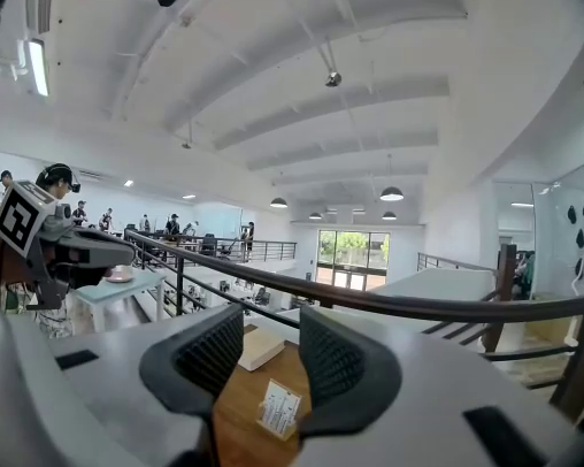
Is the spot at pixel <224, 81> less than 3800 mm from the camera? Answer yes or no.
Yes.
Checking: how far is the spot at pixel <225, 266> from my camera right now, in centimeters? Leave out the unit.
108.1
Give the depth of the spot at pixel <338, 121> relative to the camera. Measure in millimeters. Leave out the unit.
3192
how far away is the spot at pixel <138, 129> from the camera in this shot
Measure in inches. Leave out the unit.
104.2
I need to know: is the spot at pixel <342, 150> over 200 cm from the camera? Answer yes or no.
Yes.
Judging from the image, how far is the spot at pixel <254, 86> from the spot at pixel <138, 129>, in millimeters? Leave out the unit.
2870
